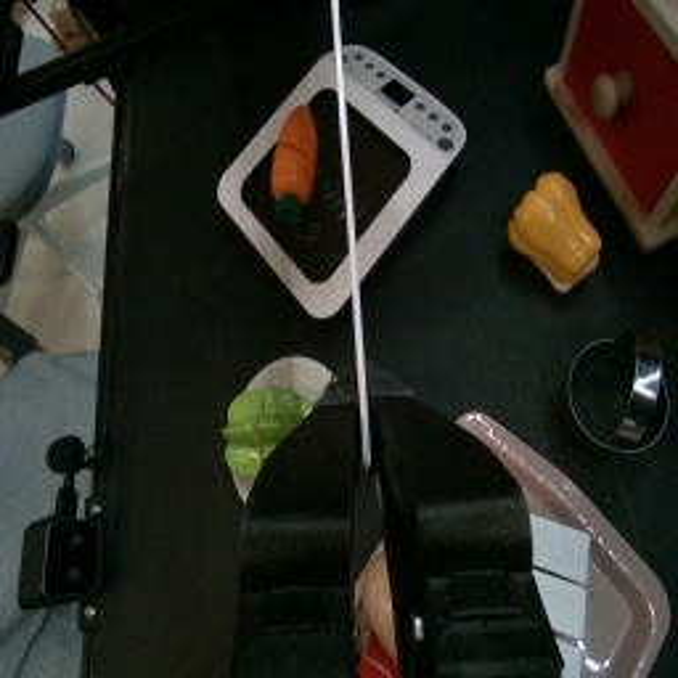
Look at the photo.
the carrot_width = 31 millimeters
